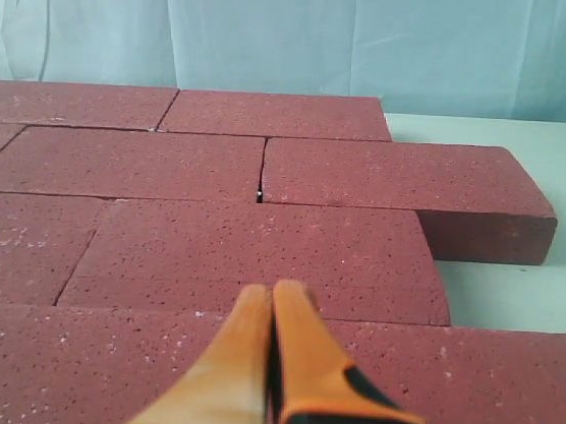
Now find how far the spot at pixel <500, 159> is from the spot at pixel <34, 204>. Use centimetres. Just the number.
40.2
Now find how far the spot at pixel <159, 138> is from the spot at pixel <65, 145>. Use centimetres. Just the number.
8.5
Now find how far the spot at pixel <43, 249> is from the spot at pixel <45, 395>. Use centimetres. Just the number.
12.1
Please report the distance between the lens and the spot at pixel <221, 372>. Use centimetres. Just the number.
7.9
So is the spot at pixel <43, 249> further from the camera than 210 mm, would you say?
Yes.
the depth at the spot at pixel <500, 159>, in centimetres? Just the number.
46.6
